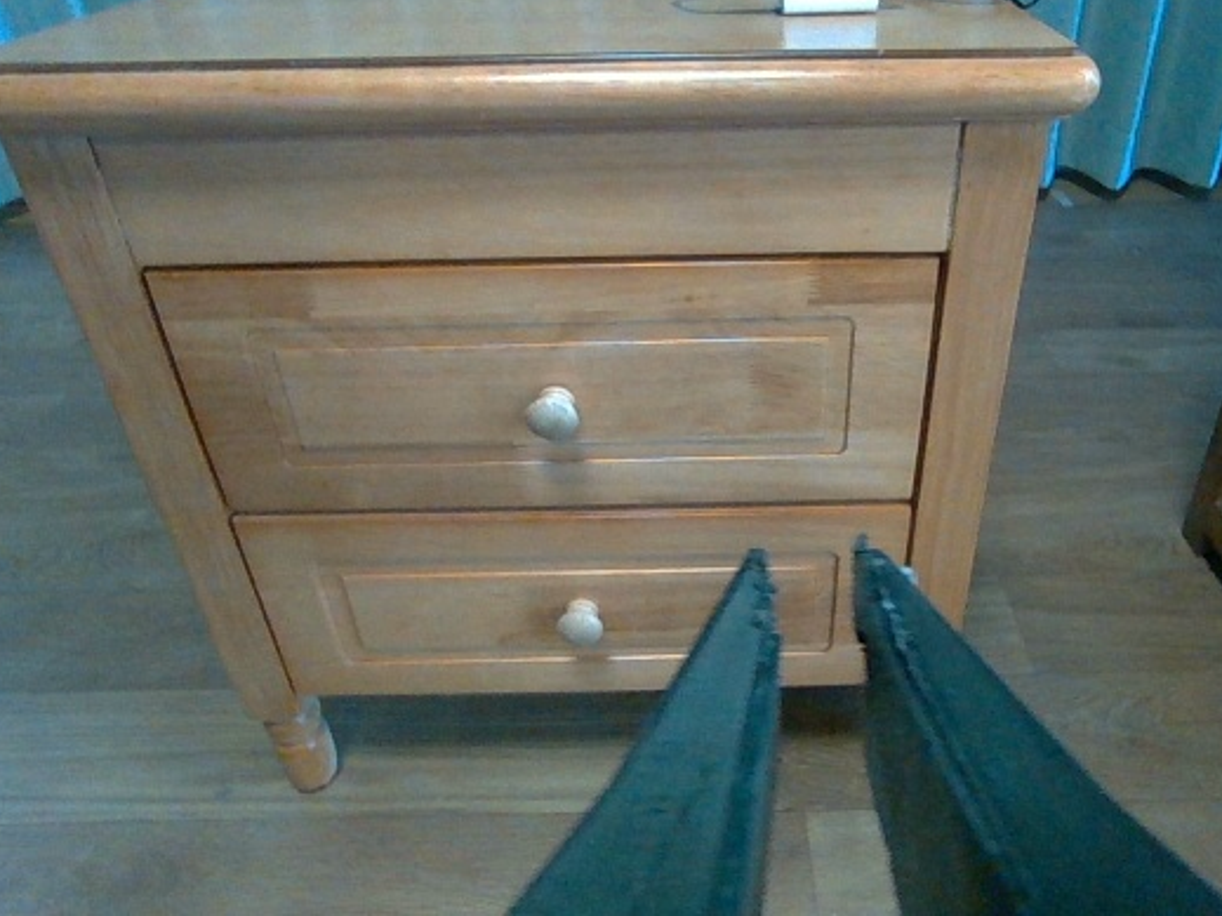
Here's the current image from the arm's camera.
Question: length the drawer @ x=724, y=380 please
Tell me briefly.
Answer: Judging from the image, the drawer @ x=724, y=380 is about 36.5 cm long.

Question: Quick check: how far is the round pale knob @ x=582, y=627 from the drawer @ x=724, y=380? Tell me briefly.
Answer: Between the round pale knob @ x=582, y=627 and the drawer @ x=724, y=380, the distance is 17.5 cm.

